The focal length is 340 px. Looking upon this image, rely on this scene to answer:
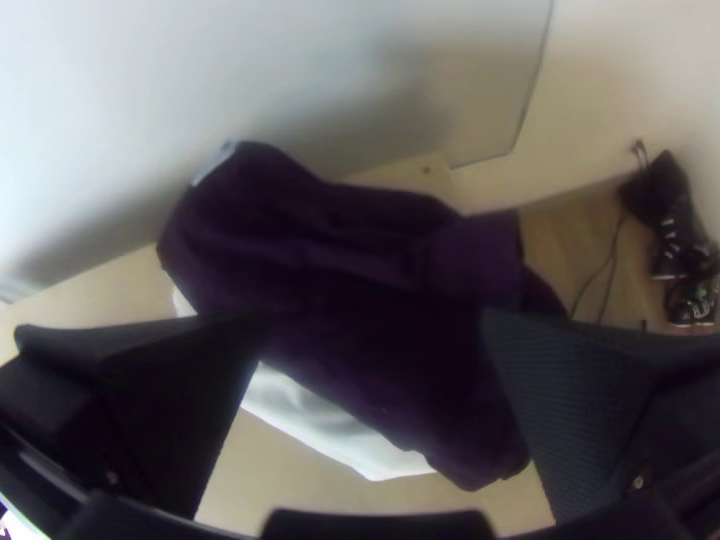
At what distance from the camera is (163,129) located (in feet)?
1.43

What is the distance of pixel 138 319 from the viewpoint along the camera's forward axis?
0.35 meters

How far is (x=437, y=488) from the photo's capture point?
0.26 meters

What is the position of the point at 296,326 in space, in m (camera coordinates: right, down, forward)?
(-0.037, 0.033, 0.197)

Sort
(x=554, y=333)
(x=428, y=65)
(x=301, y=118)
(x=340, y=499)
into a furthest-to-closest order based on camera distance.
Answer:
(x=301, y=118)
(x=428, y=65)
(x=340, y=499)
(x=554, y=333)

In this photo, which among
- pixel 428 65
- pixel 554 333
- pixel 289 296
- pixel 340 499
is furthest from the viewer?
pixel 428 65

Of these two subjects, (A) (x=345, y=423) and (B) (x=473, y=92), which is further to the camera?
(B) (x=473, y=92)

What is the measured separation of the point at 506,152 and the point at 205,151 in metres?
0.66

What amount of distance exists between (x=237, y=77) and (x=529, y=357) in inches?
18.64

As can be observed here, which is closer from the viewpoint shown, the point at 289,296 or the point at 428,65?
the point at 289,296

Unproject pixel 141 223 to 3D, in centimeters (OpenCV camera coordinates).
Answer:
(-48.3, -8.7, 64.3)

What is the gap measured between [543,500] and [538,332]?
28.7cm

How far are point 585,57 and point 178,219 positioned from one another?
0.71 metres

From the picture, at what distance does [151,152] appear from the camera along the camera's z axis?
473 millimetres

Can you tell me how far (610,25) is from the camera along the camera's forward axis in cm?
37.1

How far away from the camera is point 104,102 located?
346 mm

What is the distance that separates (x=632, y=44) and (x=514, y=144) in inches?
15.15

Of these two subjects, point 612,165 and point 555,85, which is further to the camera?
point 612,165

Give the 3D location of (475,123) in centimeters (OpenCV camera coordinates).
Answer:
(23.0, -29.0, 61.4)

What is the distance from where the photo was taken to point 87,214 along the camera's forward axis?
0.55m

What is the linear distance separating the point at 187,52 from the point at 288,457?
1.549 ft

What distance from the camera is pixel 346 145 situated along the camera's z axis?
59.7 centimetres

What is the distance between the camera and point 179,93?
38.6cm
